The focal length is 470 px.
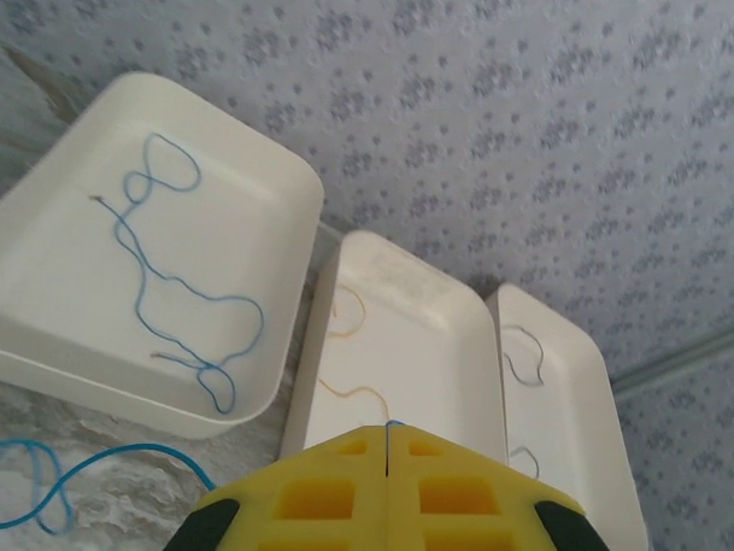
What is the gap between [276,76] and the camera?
1.835ft

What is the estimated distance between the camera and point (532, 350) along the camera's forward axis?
816 mm

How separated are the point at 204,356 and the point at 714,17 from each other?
0.62m

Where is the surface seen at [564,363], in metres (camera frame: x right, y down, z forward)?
(0.353, 0.157, 0.832)

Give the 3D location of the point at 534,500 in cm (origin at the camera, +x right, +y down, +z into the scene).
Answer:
(2.3, 3.0, 6.3)

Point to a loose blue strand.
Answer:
(121, 450)

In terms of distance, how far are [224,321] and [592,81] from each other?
1.607ft

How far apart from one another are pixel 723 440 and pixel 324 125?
82.3 cm

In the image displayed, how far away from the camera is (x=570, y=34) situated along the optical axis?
49.4 cm

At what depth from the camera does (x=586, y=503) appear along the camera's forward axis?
68.2 centimetres

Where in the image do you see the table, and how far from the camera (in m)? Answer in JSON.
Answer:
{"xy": [133, 516], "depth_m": 0.374}

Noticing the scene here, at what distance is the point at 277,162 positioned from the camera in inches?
23.76

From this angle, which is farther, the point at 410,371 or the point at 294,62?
the point at 410,371

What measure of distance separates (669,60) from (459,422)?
0.49 meters

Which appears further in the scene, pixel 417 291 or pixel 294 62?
pixel 417 291

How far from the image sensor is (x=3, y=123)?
48.8 cm

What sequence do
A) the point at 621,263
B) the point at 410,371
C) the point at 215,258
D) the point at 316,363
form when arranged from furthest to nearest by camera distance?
1. the point at 621,263
2. the point at 410,371
3. the point at 215,258
4. the point at 316,363

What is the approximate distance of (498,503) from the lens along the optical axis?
0.208 feet

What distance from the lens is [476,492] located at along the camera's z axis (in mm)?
69
